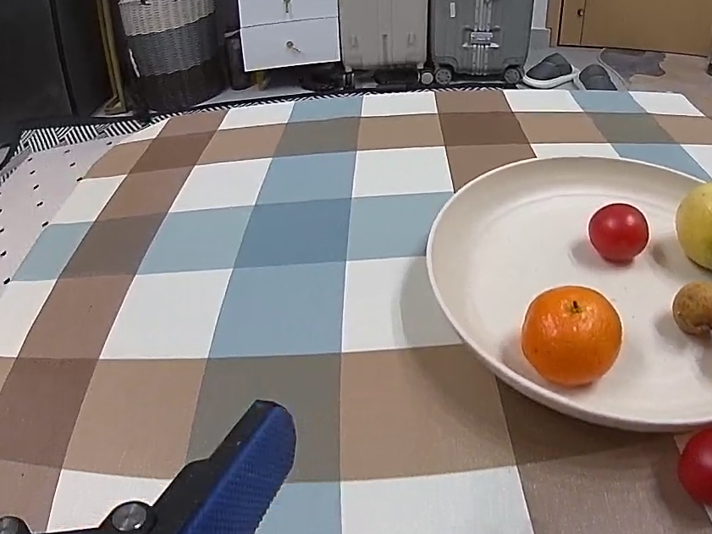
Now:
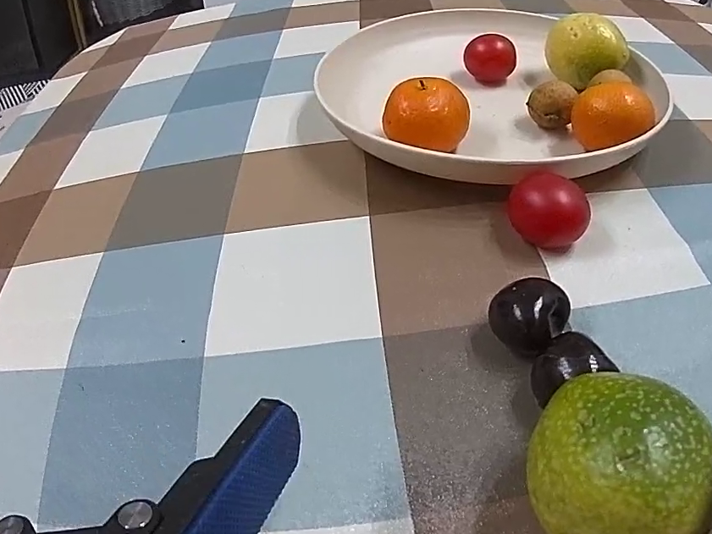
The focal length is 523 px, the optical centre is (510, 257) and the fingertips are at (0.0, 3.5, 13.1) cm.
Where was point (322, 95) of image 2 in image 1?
[437, 282]
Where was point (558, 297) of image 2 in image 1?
out of view
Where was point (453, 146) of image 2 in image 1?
[600, 375]
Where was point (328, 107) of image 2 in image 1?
[443, 303]
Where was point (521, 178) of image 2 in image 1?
[691, 436]
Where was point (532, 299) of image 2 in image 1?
out of view
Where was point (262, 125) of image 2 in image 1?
[356, 308]
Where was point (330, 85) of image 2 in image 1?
[443, 265]
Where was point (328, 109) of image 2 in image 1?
[443, 307]
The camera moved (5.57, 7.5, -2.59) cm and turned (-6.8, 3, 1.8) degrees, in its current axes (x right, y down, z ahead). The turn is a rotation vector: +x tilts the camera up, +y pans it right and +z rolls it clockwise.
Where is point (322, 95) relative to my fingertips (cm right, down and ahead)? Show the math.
Same point in image 1: (437, 282)
Lens distortion: too large to triangulate
Depth by eye ≈ 25.1 cm
Right of the camera ≈ -9.8 cm
Down from the camera ≈ -8.5 cm
Offset = (right, down, depth) − fingertips = (-9.8, -8.5, 25.1) − (0.0, 3.5, 13.1) = (-9.8, -12.0, 12.0) cm
Would closing now pinch that exact spot? no
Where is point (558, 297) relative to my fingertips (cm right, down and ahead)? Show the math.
Same point in image 1: out of view, so can't triangulate
Depth by eye ≈ 17.2 cm
Right of the camera = (x − centre x) × depth / focal length = (558 − 510) × 17.2 / 523 = 1.6 cm
Down from the camera = (y − centre y) × depth / focal length = (297 − 257) × 17.2 / 523 = 1.3 cm
Offset = (right, down, depth) − fingertips = (1.6, 1.3, 17.2) − (0.0, 3.5, 13.1) = (1.6, -2.2, 4.1) cm
Would closing now pinch that exact spot? no
